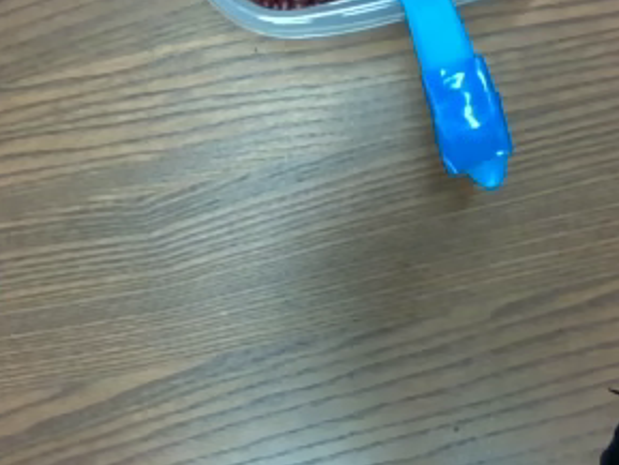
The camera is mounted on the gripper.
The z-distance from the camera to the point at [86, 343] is 37 centimetres.
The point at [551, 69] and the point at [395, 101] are 8 centimetres apart.
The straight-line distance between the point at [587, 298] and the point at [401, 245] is 9 centimetres.
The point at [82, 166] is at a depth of 36 centimetres.
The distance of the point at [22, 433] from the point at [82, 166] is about 15 centimetres.
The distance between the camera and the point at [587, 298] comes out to 35 centimetres.
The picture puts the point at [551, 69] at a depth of 34 centimetres.
